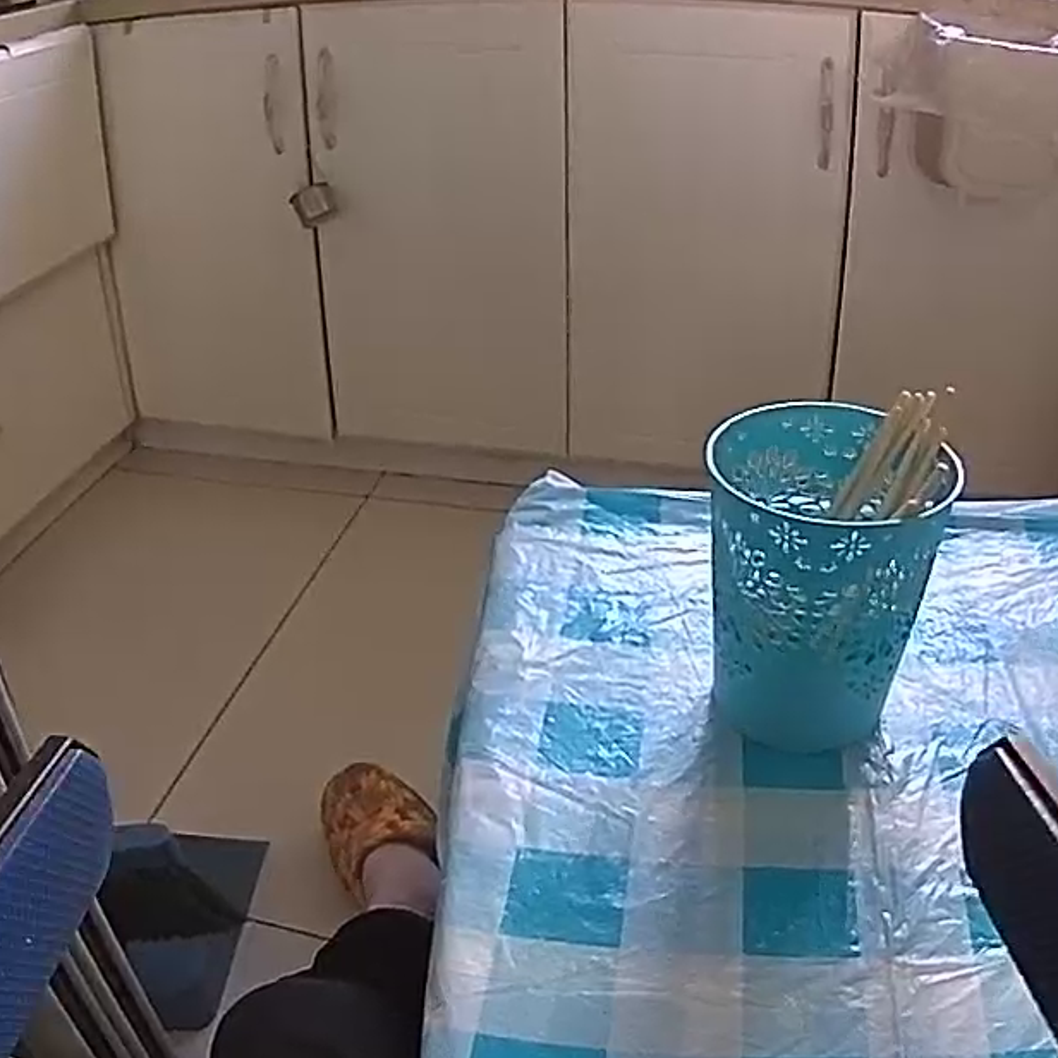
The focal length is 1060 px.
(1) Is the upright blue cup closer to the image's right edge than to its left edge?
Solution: Yes
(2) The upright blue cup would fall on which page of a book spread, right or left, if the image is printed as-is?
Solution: Right
